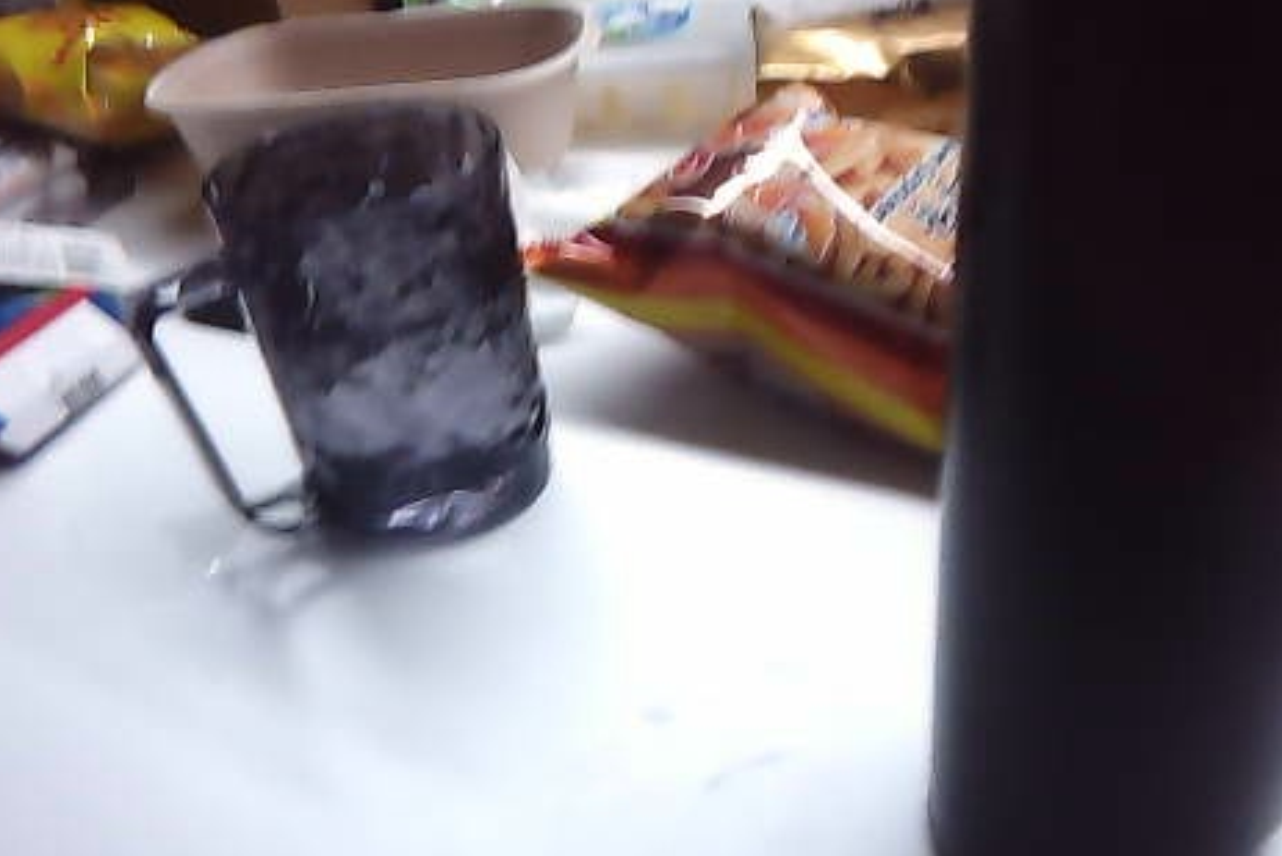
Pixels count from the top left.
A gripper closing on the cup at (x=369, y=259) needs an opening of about 95mm.
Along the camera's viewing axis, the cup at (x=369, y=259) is 298mm out.
